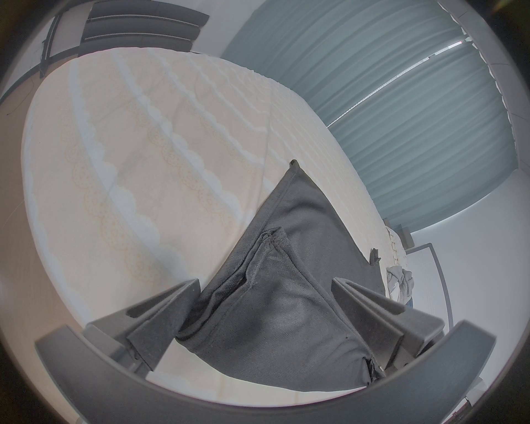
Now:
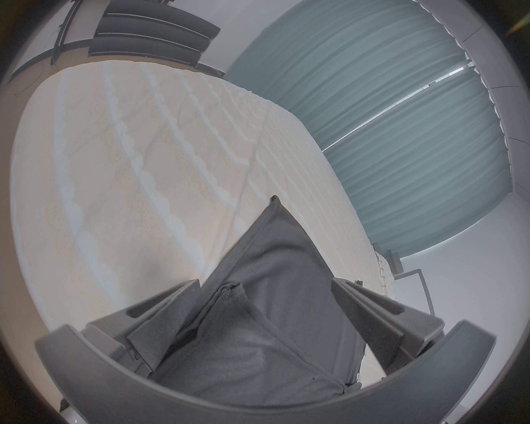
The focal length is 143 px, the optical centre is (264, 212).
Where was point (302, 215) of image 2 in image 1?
[319, 181]
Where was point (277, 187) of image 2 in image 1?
[293, 154]
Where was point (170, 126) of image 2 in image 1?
[190, 98]
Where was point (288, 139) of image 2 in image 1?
[294, 114]
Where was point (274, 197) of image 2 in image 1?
[293, 161]
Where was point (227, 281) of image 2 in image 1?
[266, 229]
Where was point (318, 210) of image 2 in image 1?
[332, 178]
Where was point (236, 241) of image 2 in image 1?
[267, 197]
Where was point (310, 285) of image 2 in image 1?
[334, 244]
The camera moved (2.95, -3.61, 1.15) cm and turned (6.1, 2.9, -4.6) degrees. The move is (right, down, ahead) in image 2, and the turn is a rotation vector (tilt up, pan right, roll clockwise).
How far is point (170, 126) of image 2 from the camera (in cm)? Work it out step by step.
Same point in image 1: (190, 98)
Lens distortion: too large to triangulate
Depth: about 16.4 cm
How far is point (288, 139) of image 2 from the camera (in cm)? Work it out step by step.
Same point in image 1: (294, 114)
Lens distortion: too large to triangulate
Depth: about 51.5 cm
